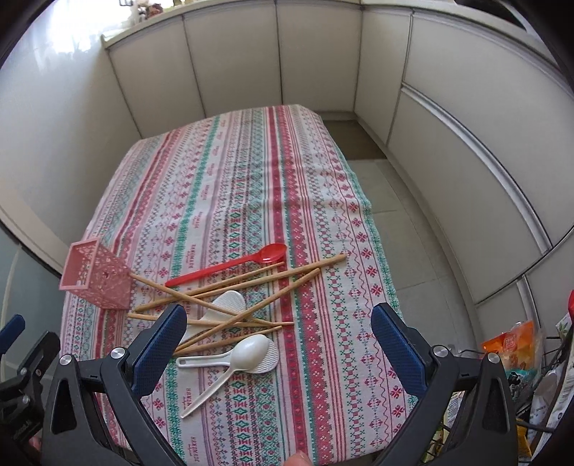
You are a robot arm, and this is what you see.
Estimate how far from the lens the point at (286, 423) is. Round it. Answer in a sentence.
=> The estimated depth of the point at (286, 423) from the camera is 0.19 m.
Estimate how far from the lens the point at (220, 203) is. Round it. Answer in a sentence.
=> The estimated depth of the point at (220, 203) from the camera is 0.38 m.
Estimate how far from the lens the point at (360, 383) is. Round it. Answer in a sentence.
=> The estimated depth of the point at (360, 383) from the camera is 0.22 m.
Estimate how far from the lens the point at (124, 354) is. Round it. Answer in a sentence.
=> The estimated depth of the point at (124, 354) from the camera is 0.06 m.
Estimate how far from the lens the point at (164, 208) is. Round it. Answer in a sentence.
=> The estimated depth of the point at (164, 208) from the camera is 0.39 m.
